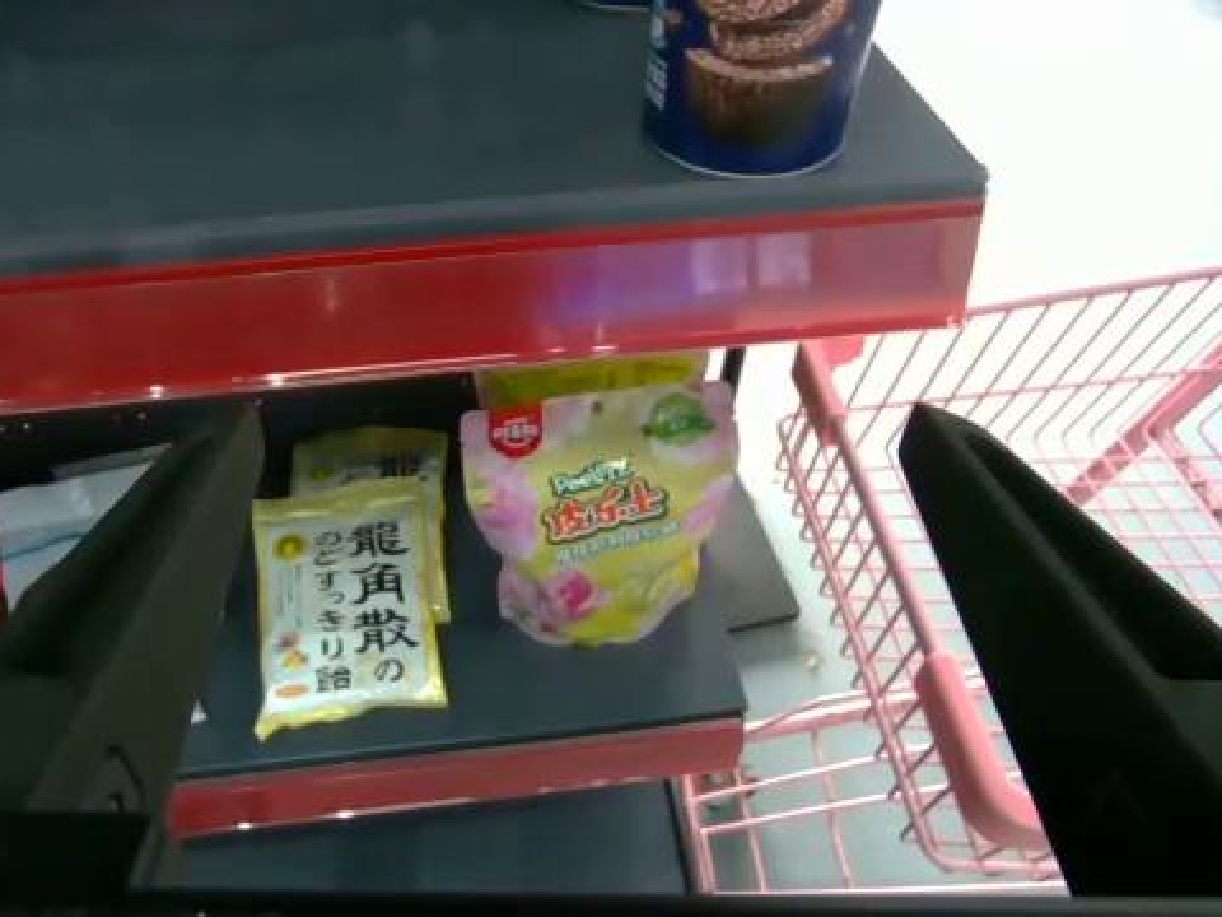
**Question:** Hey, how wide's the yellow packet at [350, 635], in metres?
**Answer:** Maybe 0.121 metres.

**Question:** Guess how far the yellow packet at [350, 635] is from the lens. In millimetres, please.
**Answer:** Approximately 599 millimetres.

